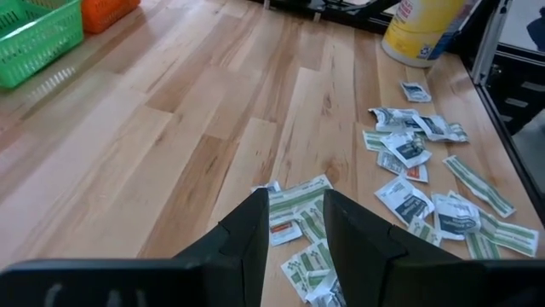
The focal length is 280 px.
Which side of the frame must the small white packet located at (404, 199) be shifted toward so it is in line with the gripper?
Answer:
left
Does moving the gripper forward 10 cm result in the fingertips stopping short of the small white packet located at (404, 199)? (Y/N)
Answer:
Y
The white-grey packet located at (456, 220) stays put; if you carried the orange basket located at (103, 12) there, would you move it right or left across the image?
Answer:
right
